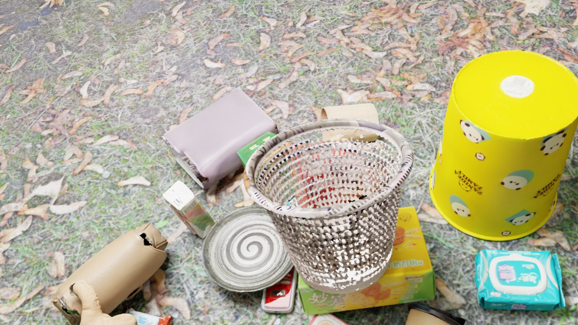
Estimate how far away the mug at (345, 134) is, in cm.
95.0
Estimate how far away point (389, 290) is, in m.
0.743
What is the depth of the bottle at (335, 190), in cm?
89.8
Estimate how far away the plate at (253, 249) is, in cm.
84.3
